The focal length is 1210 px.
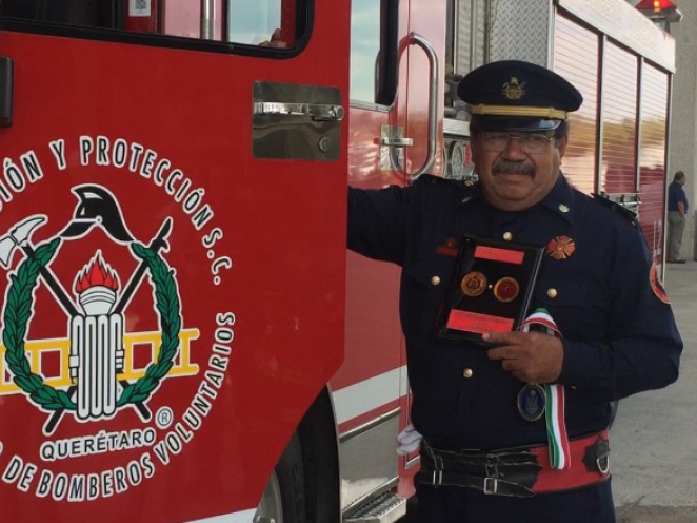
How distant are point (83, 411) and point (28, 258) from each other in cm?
30

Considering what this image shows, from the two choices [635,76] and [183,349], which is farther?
[635,76]

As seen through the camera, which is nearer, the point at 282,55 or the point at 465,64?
the point at 282,55

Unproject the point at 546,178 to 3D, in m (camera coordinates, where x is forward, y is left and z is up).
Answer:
(2.54, -0.42, 0.17)

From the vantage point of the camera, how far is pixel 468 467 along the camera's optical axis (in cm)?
253

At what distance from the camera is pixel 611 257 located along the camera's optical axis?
2.54 metres

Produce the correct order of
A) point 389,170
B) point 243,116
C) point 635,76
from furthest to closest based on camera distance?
point 635,76 > point 389,170 > point 243,116

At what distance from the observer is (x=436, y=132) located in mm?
4100

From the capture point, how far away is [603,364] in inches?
97.6

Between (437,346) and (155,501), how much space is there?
2.23ft

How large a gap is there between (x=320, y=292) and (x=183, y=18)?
2.11 ft

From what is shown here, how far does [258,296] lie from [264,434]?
292 mm

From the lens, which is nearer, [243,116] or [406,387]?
[243,116]

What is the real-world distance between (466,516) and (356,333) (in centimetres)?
118

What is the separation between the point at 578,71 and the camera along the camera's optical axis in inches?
254

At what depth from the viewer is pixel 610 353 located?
2500 mm

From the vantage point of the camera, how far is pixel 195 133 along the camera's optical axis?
2.33 meters

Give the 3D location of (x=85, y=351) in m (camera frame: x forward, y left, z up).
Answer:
(2.16, 0.47, -0.16)

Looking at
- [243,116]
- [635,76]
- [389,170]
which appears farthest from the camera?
[635,76]

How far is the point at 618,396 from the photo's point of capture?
256 centimetres

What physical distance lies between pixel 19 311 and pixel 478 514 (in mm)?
1037

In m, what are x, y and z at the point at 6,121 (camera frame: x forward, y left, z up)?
(2.02, 0.57, 0.23)

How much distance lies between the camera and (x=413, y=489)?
4.09 m
